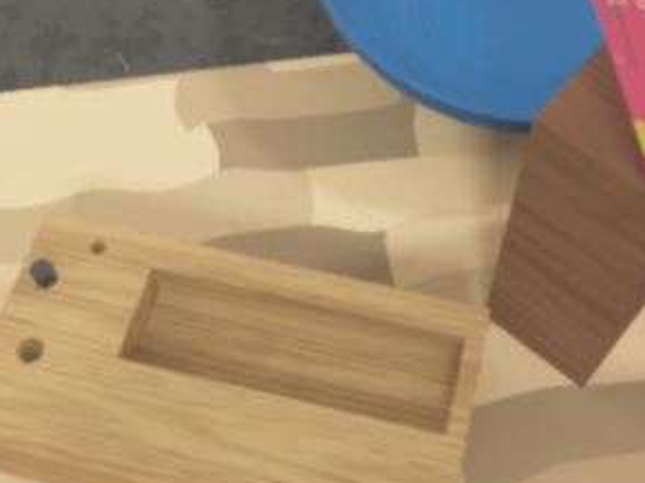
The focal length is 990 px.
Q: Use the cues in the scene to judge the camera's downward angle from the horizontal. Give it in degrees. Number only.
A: 63
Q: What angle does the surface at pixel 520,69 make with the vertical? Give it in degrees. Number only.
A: 88
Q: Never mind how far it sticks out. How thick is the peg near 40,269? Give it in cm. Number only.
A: 0.8
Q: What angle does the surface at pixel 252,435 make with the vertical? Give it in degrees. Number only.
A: 90
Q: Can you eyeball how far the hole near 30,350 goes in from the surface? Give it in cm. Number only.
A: 0.8
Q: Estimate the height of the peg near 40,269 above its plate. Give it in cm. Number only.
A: 0.8
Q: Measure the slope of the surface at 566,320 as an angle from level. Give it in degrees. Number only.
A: 90
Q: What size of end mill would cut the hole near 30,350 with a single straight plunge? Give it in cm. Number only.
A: 0.9
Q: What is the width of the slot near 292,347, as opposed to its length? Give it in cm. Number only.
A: 3.4
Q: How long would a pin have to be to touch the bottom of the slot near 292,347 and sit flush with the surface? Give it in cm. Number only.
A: 1.8
